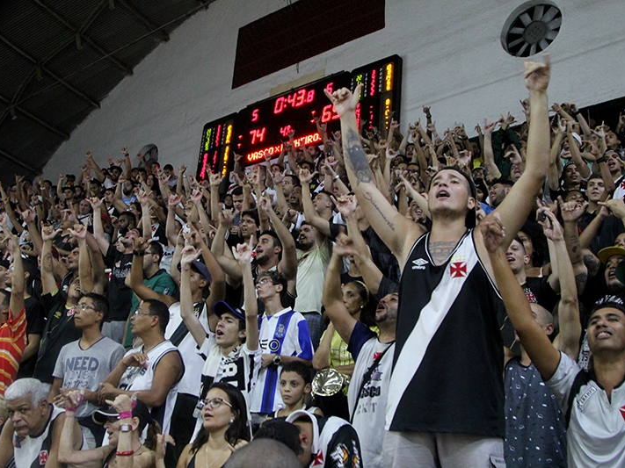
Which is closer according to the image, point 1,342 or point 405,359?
point 405,359

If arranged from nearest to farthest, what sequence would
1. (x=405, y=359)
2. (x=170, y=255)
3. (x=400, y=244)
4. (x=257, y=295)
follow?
1. (x=405, y=359)
2. (x=400, y=244)
3. (x=257, y=295)
4. (x=170, y=255)

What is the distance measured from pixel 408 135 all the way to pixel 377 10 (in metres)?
3.32

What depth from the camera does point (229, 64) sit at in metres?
12.9

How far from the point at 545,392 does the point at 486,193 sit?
3149 mm

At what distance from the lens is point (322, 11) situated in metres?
11.5

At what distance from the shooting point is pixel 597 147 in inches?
258

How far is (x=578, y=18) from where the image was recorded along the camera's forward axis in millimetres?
8638

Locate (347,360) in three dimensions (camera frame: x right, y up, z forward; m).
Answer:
(0.22, -0.78, 4.16)

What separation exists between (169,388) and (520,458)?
2.28 meters

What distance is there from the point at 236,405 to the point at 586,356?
1.90 m

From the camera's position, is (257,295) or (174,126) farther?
(174,126)

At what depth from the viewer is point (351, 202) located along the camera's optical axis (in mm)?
3541

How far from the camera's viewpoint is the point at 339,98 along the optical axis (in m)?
2.92

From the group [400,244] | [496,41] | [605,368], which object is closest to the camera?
[400,244]

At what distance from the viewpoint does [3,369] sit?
5.17 m

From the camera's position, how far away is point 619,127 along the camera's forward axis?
23.6ft

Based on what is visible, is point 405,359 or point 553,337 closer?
point 405,359

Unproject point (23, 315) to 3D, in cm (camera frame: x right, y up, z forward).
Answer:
(-235, -66, 549)

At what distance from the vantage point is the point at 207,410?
3549 mm

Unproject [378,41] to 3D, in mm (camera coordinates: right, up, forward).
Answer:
(1032, 3013, 10593)

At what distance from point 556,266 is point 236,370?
6.85ft

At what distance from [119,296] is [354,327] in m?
3.18
